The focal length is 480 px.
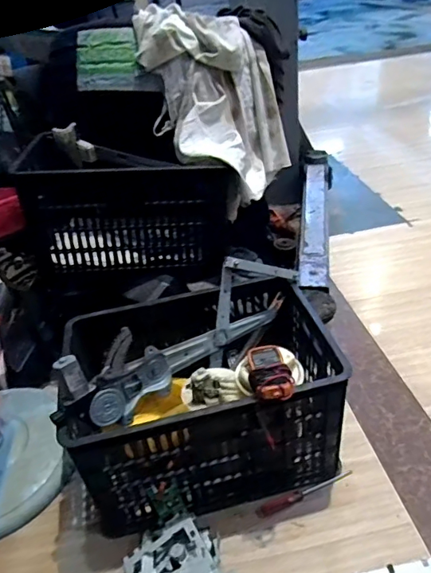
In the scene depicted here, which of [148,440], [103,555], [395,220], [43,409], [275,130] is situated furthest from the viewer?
[395,220]

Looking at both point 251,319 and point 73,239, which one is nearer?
point 251,319

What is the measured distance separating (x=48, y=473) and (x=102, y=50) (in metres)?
0.972

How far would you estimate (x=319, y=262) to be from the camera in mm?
1413

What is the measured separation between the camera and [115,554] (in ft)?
2.857

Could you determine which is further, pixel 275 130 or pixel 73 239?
pixel 275 130

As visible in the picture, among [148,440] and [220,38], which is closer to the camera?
[148,440]

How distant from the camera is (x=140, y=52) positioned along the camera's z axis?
1088mm

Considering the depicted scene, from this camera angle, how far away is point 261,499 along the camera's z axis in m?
0.925

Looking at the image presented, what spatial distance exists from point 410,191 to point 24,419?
5.406 feet

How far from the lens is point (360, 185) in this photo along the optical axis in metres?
2.139

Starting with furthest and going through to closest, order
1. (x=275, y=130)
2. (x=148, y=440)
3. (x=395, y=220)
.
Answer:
(x=395, y=220) > (x=275, y=130) > (x=148, y=440)

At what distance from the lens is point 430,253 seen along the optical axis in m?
1.533

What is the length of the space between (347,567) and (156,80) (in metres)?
1.095

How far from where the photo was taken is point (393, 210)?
187.0 cm

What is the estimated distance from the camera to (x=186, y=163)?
1108 millimetres

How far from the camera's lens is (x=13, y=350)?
129.0 cm

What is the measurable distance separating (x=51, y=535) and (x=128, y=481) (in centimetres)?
23.4

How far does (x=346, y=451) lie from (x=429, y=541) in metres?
0.218

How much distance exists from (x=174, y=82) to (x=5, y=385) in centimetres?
88.0

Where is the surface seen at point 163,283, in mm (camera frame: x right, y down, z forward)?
(-125, -7, 1159)

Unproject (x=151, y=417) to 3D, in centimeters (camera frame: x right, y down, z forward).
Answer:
(-15.0, 30.8, 111.9)

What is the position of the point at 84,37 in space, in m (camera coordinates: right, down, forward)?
(-0.316, -0.603, 1.168)
